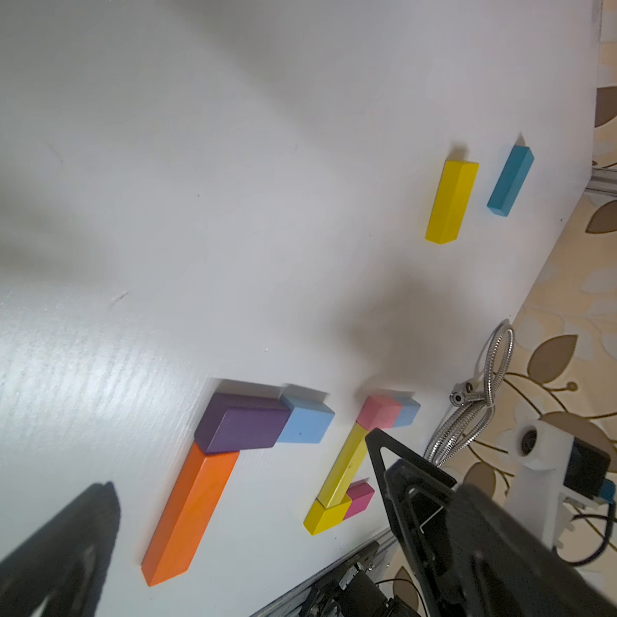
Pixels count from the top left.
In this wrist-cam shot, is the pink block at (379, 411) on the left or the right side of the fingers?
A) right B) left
A
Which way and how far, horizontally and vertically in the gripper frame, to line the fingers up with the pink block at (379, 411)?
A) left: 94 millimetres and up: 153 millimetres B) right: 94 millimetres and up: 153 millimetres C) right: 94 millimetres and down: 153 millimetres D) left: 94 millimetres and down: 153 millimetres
C
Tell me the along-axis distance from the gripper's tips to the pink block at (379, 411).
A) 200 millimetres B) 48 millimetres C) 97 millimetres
A
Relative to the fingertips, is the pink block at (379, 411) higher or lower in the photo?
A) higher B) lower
A
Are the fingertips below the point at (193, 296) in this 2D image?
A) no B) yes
B
